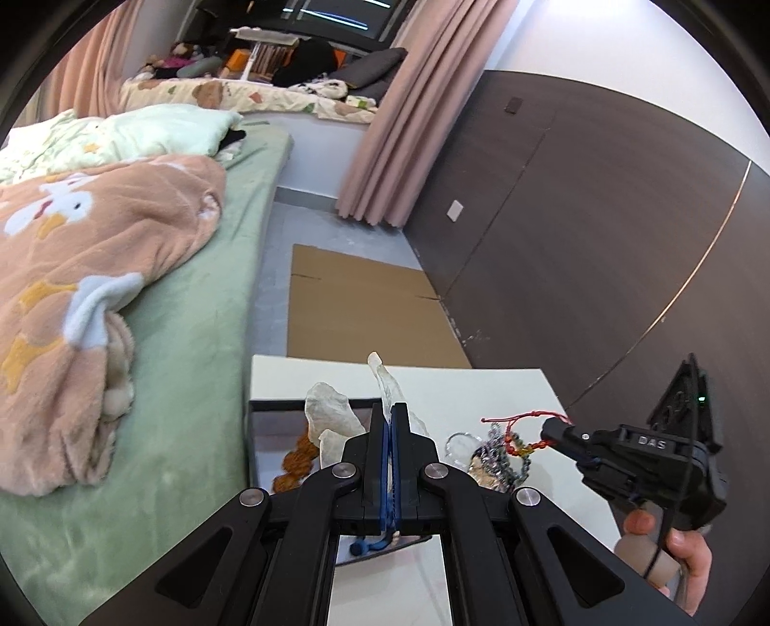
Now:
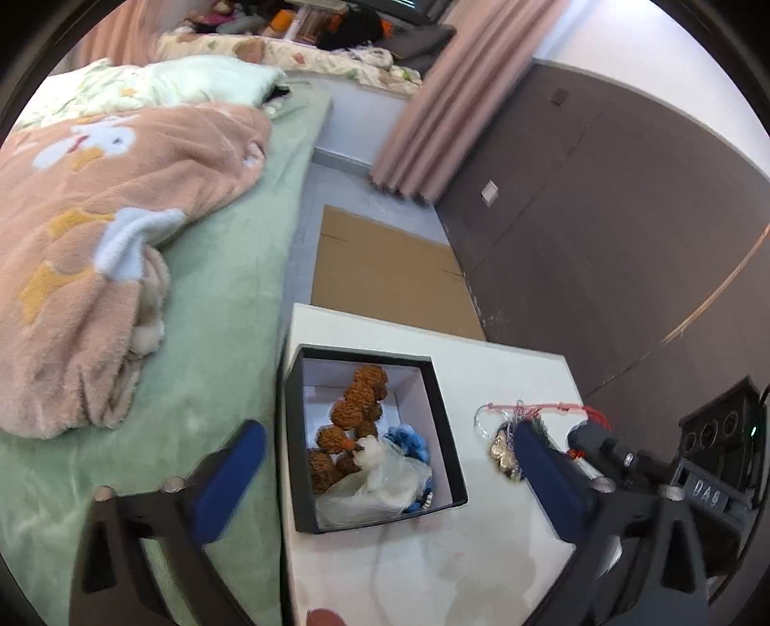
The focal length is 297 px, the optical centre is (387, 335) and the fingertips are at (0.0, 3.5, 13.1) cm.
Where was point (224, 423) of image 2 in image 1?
[195, 477]
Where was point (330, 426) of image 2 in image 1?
[283, 476]
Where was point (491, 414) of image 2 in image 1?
[463, 442]
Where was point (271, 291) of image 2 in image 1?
[231, 344]
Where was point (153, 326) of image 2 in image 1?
[123, 389]
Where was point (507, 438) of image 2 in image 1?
[482, 463]
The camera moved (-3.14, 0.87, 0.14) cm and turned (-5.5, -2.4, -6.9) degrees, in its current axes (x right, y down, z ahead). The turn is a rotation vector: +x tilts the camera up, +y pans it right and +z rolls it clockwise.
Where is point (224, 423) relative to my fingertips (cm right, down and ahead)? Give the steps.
In image 1: (195, 477)
Lens distortion: too large to triangulate
Depth ≈ 18.6 cm
Right of the camera ≈ -11.8 cm
Down from the camera ≈ 6.5 cm
From the fingertips = (right, down, depth) - fingertips = (-11.8, 6.5, 18.6) - (0.0, 3.5, 13.1) = (-11.8, 3.0, 5.5) cm
Is that point where the fingertips would close? no
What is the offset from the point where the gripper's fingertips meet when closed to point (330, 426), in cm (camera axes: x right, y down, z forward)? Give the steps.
In image 1: (283, 476)
Lens distortion: too large to triangulate
Depth ≈ 16.4 cm
Right of the camera ≈ -3.3 cm
Down from the camera ≈ 5.3 cm
From the fingertips = (right, down, depth) - fingertips = (-3.3, 5.3, 16.4) - (0.0, 3.5, 13.1) = (-3.3, 1.8, 3.3) cm
Is that point where the fingertips would close? no
